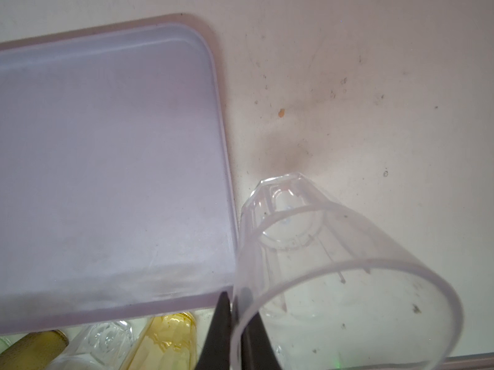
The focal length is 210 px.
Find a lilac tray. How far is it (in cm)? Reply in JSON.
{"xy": [93, 230], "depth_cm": 22.4}
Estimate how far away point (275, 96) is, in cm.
19.7
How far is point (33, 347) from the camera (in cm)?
23.2
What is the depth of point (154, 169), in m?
0.209
